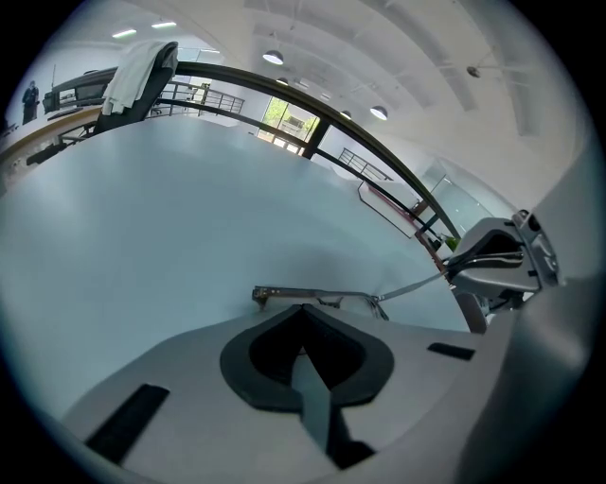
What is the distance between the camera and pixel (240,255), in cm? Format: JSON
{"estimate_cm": 12.8}
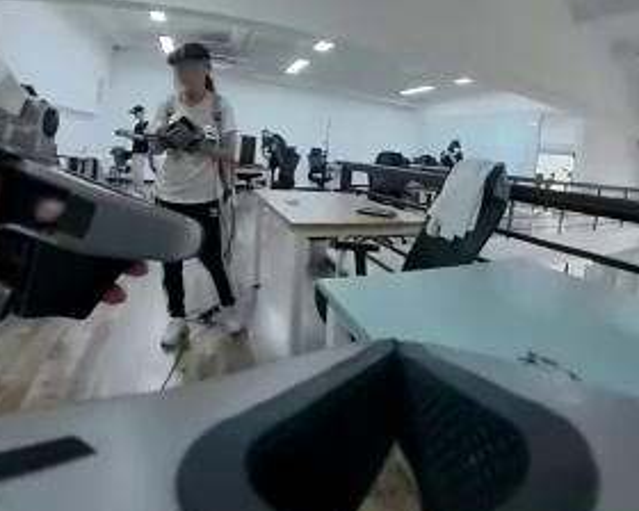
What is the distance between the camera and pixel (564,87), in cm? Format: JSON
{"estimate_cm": 372.9}
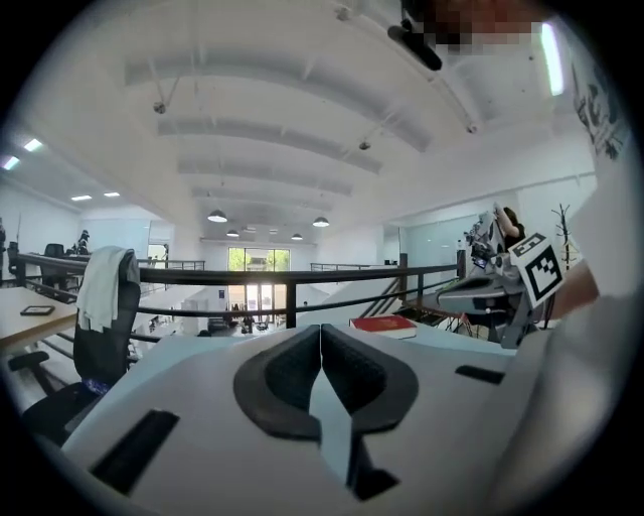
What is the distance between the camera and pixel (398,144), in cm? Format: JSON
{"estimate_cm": 292.5}
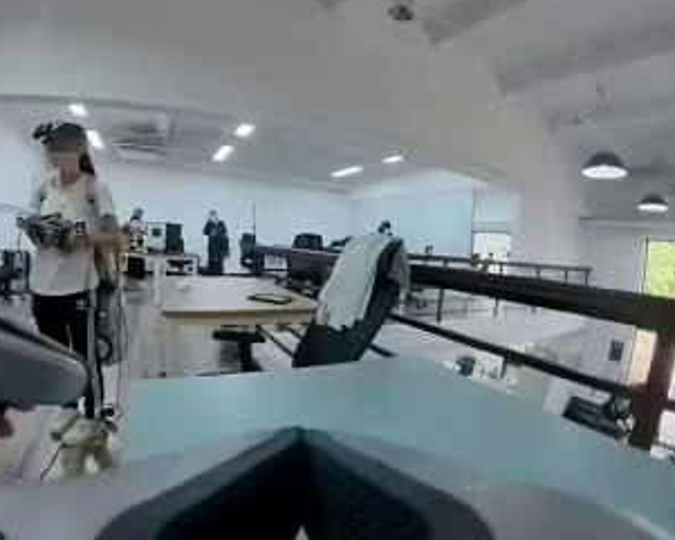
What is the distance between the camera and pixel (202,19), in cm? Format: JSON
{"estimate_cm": 254.9}
